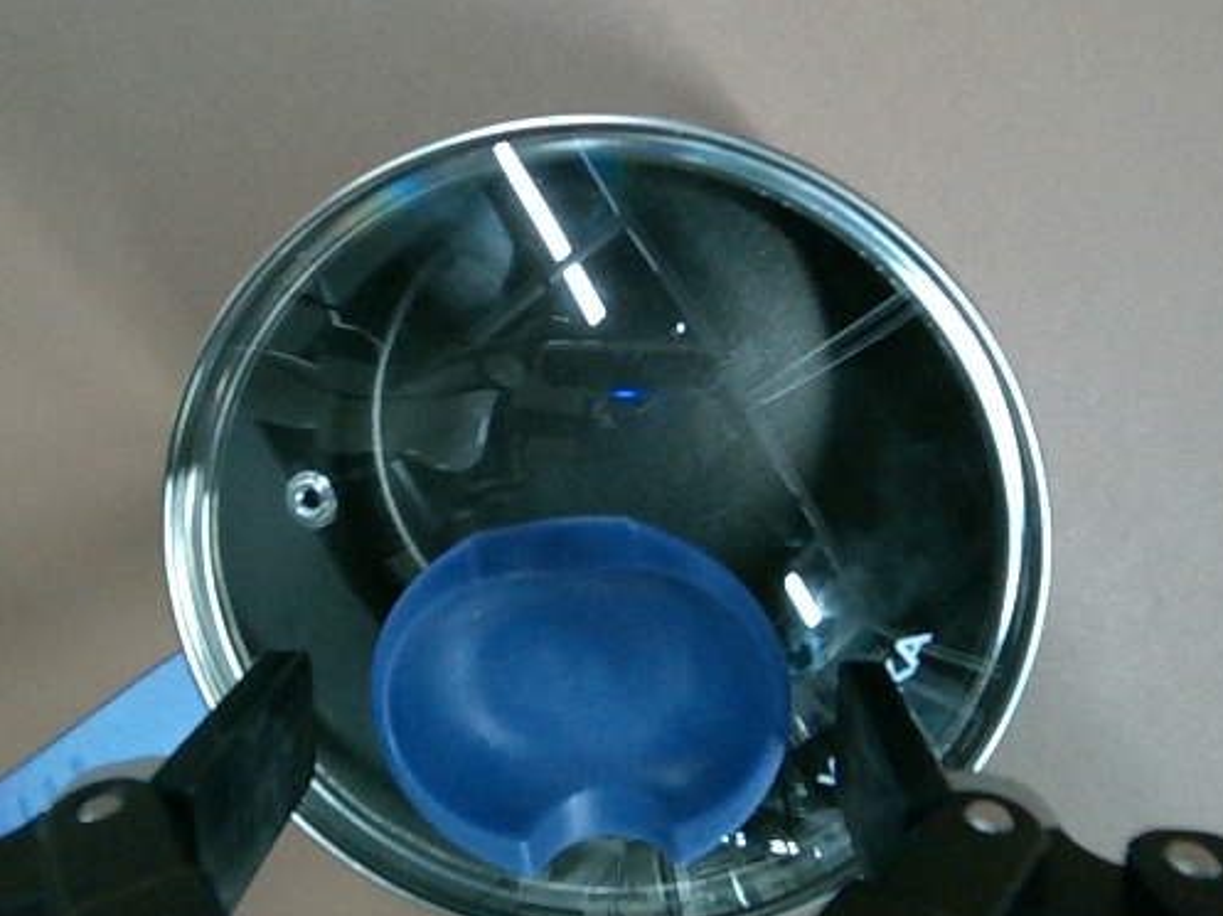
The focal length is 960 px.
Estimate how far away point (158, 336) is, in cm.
26.6
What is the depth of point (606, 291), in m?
0.226
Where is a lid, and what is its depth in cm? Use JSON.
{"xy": [645, 323], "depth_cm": 22.8}
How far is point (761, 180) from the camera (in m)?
0.165
